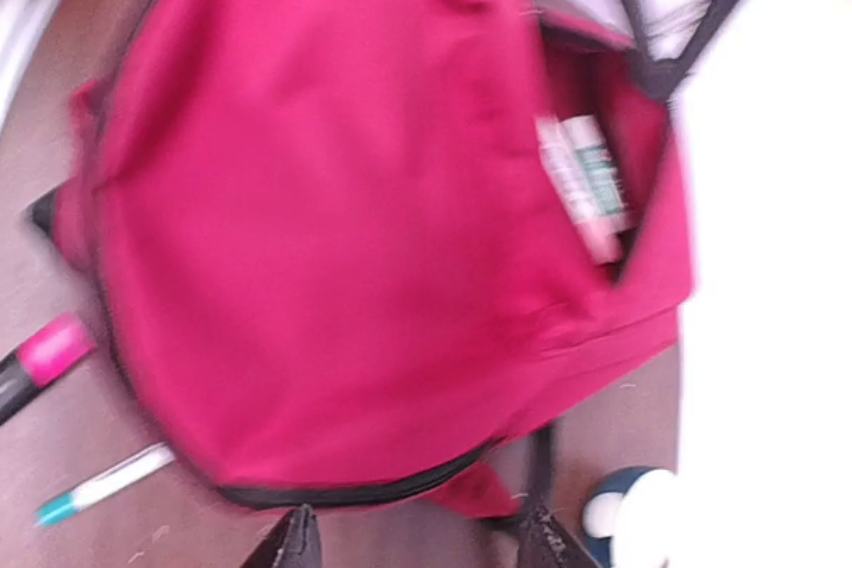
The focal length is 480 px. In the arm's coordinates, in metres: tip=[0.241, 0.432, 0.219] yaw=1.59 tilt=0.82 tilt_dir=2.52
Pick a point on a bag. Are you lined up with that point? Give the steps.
Bag: pixel (312, 217)
Spot straight below the gripper: (299, 471)
Gap right in the image: about 0.008 m
Gap up in the image: about 0.100 m
Image right, in the arm's axes = (cos(yaw), sin(yaw)) = (cos(1.59), sin(1.59)) = (-0.019, 1.000)
Image up, in the arm's axes = (-sin(yaw), cos(yaw)) = (-1.000, -0.019)
Move = gap right * image right + gap up * image up = 0.008 * (-0.019, 1.000) + 0.100 * (-1.000, -0.019) = (-0.100, 0.006) m
Goal = tip + move = (0.241, 0.432) + (-0.100, 0.006) = (0.141, 0.438) m
Distance to move = sqrt((-0.100)^2 + 0.006^2) = 0.100 m
Lined up (within 0.02 m)? 0.100 >= 0.02, so no
